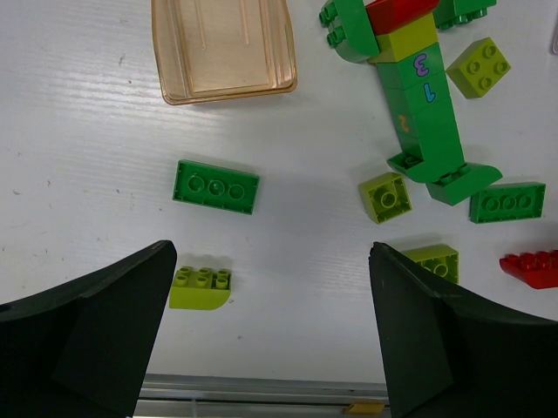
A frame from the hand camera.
**Question:** With image x growing to the right, if the target is the green brick near (204, 185) and the gripper is at the lime brick near (481, 65), is the error (target x minus gripper x) positive or negative? Answer in JSON.
**Answer:** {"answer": "negative"}

**Question:** If the photo were cut along a vertical line running between the lime brick near (481, 65) and the green brick near (204, 185), which piece would hold the lime brick near (481, 65), the right or left one? Answer in JSON.
**Answer:** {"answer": "right"}

